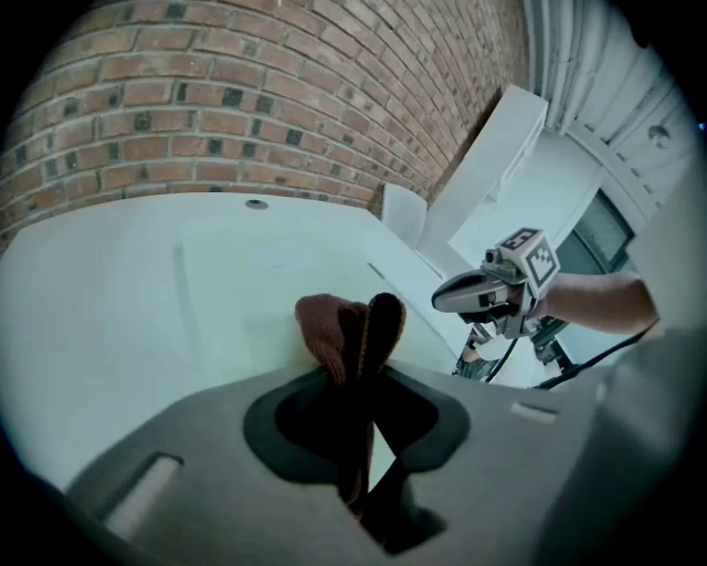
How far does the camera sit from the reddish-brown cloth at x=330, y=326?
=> 3.9 inches.
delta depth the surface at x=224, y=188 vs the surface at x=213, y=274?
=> 5.9 inches.
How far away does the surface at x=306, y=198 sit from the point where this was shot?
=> 21.1 inches.
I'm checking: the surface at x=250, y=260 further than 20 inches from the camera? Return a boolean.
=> False
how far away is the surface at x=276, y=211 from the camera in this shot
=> 14.9 inches.
